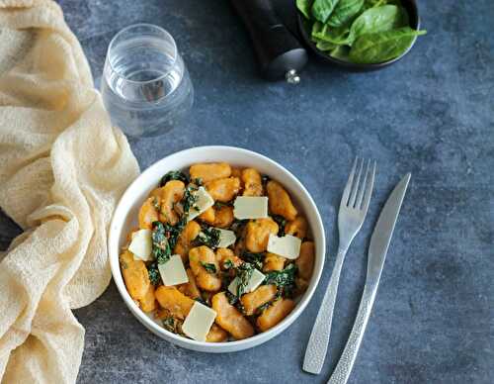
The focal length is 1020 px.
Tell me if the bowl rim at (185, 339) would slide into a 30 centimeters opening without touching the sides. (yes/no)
yes
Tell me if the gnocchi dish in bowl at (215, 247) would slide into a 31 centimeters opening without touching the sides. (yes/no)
yes
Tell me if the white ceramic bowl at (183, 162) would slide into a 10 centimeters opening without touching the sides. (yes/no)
no
